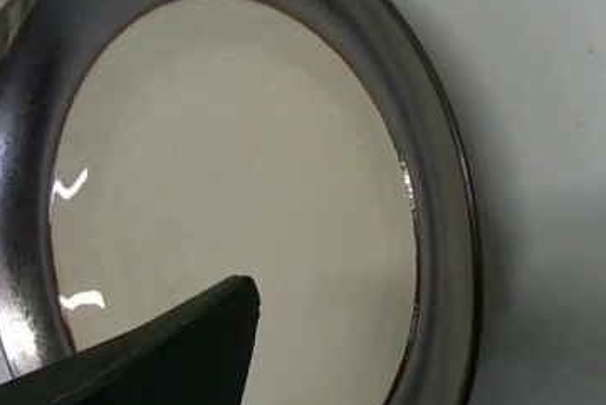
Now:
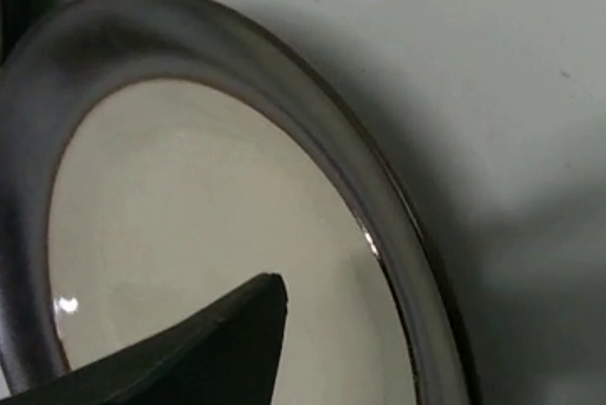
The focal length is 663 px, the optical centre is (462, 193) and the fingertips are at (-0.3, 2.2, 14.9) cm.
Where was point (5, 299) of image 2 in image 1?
[5, 176]
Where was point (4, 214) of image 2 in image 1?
[34, 88]
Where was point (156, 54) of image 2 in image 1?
out of view
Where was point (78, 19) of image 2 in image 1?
out of view
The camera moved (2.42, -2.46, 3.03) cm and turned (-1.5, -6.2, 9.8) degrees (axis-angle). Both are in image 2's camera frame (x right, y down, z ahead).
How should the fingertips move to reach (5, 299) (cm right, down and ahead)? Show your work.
Match in image 1: (5, 176)
Lens distortion: small
Corrected for the turn = (5, 176) rotated by (1.5, 6.2, -9.8) degrees = (106, 228)
Parallax in x = 106 - 5 = 101 px
Pixels from centre = 106 - 462 = -356 px
Depth = (focal length · move right - pixels from centre · move ahead) / parallax = (663 · 2.42 - (-356) · 3.03) / 101 = (1604.46 - (-1078.68)) / 101 = 2683.14 / 101 = 26.6 cm
Right of the camera ≈ -18.6 cm
Down from the camera ≈ 4.3 cm
From the fingertips = (right, down, depth) - fingertips = (-18.6, 4.3, 26.6) - (-0.3, 2.2, 14.9) = (-18.3, 2.1, 11.7) cm
If I closed now, would that point be between the fingertips? no
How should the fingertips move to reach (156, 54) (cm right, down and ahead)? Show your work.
Match in image 1: out of view, so can't triangulate
Estimated depth ≈ 19.7 cm
Right of the camera = (x - centre x) · depth / focal length = (156 - 462) · 19.7 / 663 = -9.1 cm
Down from the camera = (y - centre y) · depth / focal length = (54 - 193) · 19.7 / 663 = -4.1 cm
From the fingertips = (right, down, depth) - fingertips = (-9.1, -4.1, 19.7) - (-0.3, 2.2, 14.9) = (-8.8, -6.3, 4.8) cm
If I closed now, would that point be between the fingertips? no
